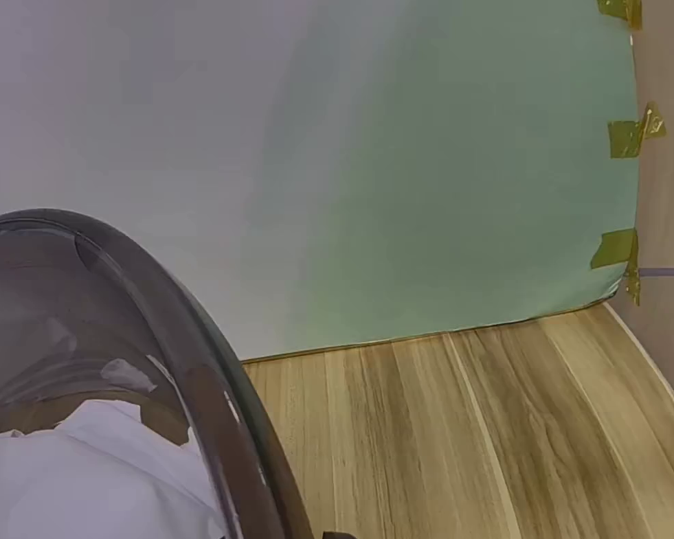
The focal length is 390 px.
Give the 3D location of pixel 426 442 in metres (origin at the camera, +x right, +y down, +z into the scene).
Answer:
(0.099, 0.177, 0.378)

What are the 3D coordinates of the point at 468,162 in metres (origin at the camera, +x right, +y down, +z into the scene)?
(0.151, -0.128, 0.437)

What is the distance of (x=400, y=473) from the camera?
349mm

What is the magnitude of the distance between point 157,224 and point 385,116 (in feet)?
0.929

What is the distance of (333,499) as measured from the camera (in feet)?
1.085

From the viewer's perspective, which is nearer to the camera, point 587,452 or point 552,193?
point 587,452

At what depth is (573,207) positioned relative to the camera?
463mm

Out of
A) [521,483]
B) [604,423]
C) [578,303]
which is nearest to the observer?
[521,483]

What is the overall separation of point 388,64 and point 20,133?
1.396 ft

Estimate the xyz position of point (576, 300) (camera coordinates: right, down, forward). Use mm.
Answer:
(354, 26, 518)

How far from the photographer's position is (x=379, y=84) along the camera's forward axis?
39.8 centimetres

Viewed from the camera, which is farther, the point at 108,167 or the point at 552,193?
the point at 552,193

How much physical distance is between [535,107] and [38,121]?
22.52 inches

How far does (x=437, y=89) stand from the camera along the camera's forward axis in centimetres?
40.3

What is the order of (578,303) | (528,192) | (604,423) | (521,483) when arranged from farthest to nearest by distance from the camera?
(578,303) → (528,192) → (604,423) → (521,483)

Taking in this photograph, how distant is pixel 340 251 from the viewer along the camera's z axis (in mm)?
467

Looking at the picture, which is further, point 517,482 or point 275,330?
point 275,330

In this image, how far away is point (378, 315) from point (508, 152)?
10.25 inches

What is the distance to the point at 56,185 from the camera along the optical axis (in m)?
0.393

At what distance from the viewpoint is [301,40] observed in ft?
1.223

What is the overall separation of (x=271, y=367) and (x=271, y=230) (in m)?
0.184

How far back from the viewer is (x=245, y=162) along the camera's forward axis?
0.417 meters

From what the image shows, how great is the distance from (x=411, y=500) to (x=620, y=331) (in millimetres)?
412
